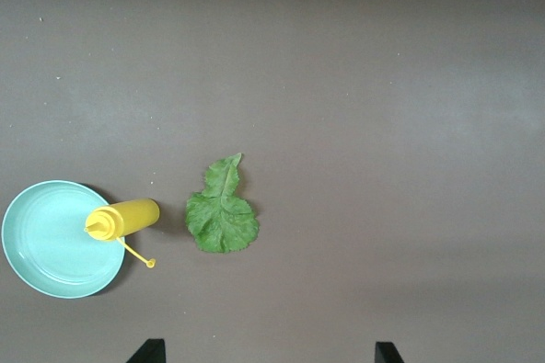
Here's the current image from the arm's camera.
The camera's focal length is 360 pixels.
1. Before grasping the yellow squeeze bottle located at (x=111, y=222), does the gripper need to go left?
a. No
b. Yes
b.
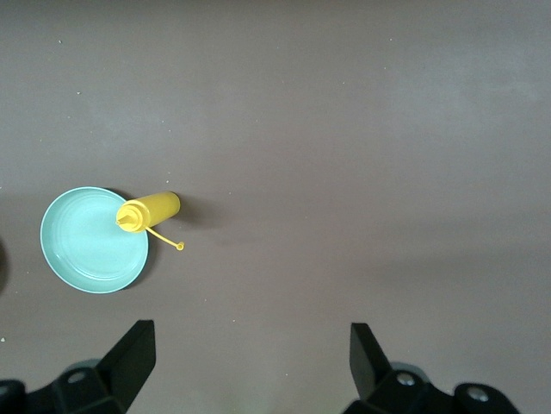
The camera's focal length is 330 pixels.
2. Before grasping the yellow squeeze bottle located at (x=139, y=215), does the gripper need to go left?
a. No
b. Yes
b.
